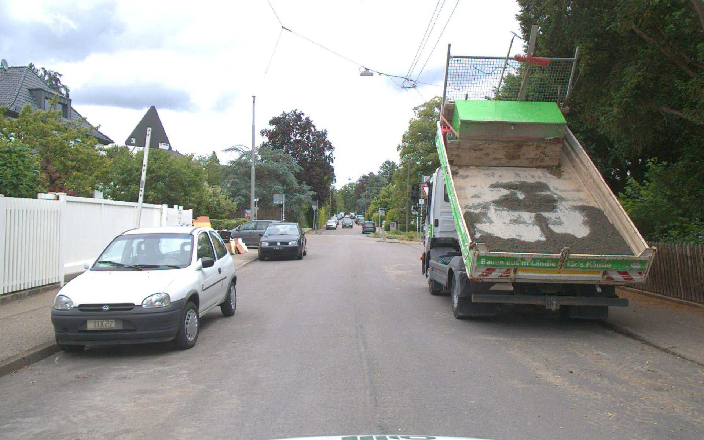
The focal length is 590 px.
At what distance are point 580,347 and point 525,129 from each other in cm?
420

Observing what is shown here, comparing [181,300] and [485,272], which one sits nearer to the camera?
[181,300]

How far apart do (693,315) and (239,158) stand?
64.9m

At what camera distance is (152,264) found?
865cm

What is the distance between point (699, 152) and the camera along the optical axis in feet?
36.8

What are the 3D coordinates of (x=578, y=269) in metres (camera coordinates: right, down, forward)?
(2.96, 0.68, 7.96)

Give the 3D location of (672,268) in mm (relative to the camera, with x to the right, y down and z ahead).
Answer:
(5804, 917, 10913)

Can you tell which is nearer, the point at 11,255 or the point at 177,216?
the point at 11,255

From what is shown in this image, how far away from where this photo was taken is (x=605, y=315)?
355 inches

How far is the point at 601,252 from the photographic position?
330 inches

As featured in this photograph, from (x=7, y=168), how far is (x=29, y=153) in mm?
1089

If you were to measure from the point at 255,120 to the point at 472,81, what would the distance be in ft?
97.9

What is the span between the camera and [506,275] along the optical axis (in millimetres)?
8004

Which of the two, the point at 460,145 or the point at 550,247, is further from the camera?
the point at 460,145

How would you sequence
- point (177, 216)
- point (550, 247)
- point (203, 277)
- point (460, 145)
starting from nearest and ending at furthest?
point (203, 277) < point (550, 247) < point (460, 145) < point (177, 216)

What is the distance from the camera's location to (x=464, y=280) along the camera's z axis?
352 inches

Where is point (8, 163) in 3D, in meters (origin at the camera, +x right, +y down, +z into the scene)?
(-12.39, -1.79, 21.00)

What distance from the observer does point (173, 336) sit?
22.4 feet

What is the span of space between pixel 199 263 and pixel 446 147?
4.76 metres

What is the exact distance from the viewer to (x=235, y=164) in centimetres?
6937

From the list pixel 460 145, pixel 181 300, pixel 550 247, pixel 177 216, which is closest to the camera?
pixel 181 300

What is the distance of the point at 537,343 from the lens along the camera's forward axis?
24.6 ft

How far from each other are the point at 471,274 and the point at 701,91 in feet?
18.8
